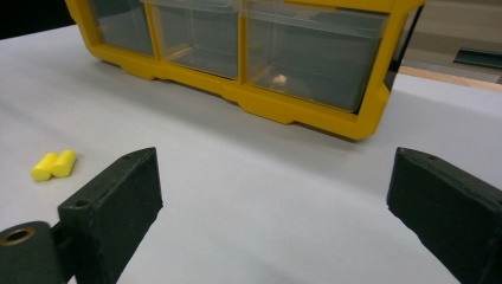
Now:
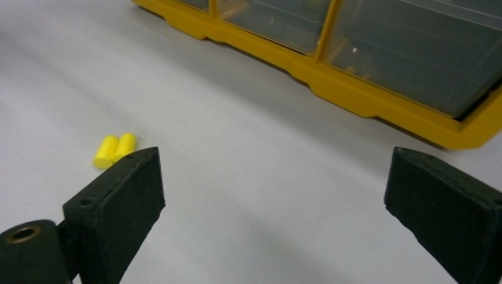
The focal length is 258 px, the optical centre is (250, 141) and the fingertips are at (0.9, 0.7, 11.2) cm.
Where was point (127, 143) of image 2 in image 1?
[65, 157]
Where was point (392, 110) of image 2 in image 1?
[304, 113]
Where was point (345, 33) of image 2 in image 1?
[268, 61]
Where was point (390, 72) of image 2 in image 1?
[299, 84]
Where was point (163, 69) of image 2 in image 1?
[113, 103]
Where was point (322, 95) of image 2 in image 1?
[250, 110]
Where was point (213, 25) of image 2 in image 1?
[158, 66]
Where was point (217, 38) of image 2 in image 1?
[163, 76]
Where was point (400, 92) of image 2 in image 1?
[311, 99]
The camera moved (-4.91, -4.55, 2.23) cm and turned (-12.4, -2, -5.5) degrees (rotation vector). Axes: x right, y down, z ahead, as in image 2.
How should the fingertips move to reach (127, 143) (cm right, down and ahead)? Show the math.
In image 1: (65, 157)
Lens distortion: small
Corrected for the turn = (65, 157) rotated by (12.4, 2, 5.5) degrees = (77, 84)
Shift in y = 84 - 143 = -59 px
Pixels from centre = 84 - 141 = -57 px
Depth = (focal length × move down - pixels from centre × move ahead) / shift = (258 × (-4.55) - (-57) × 2.23) / (-59) = (-1173.9 - (-127.11)) / (-59) = -1046.79 / (-59) = 17.7 cm
Right of the camera = (x - centre x) × depth / focal length = (127 - 250) × 17.7 / 258 = -8.4 cm
Down from the camera = (y - centre y) × depth / focal length = (143 - 141) × 17.7 / 258 = 0.1 cm
From the fingertips = (right, down, depth) - fingertips = (-8.4, 0.1, 17.7) - (0.9, 0.7, 11.2) = (-9.3, -0.6, 6.5) cm
Between the fingers? no
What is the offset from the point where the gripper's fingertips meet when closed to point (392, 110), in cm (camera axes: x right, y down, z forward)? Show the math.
In image 1: (304, 113)
Lens distortion: small
Corrected for the turn = (304, 113) rotated by (12.4, 2, 5.5) degrees = (322, 60)
Shift in x = 322 - 392 = -70 px
Pixels from centre = 322 - 250 = 72 px
Depth = (focal length × move right - pixels from centre × move ahead) / shift = (258 × (-4.91) - 72 × 2.23) / (-70) = (-1266.78 - 160.56) / (-70) = -1427.34 / (-70) = 20.4 cm
Right of the camera = (x - centre x) × depth / focal length = (392 - 250) × 20.4 / 258 = 11.2 cm
Down from the camera = (y - centre y) × depth / focal length = (110 - 141) × 20.4 / 258 = -2.5 cm
From the fingertips = (right, down, depth) - fingertips = (11.2, -2.5, 20.4) - (0.9, 0.7, 11.2) = (10.3, -3.2, 9.2) cm
Between the fingers? no
